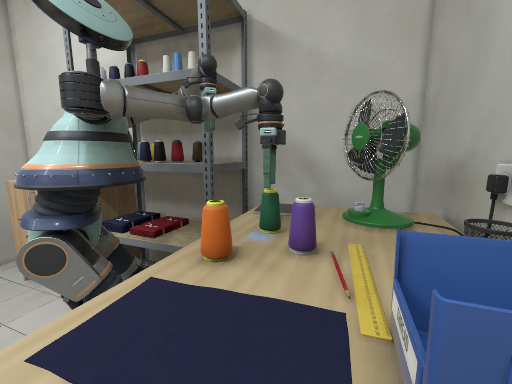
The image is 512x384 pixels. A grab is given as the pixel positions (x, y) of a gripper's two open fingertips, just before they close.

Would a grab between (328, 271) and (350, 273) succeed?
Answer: Yes

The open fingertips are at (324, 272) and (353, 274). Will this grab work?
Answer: Yes

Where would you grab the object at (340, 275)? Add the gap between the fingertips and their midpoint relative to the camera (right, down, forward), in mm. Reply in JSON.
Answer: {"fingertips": [[330, 271], [346, 272]], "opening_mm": 28, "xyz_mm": [150, 145, 439]}

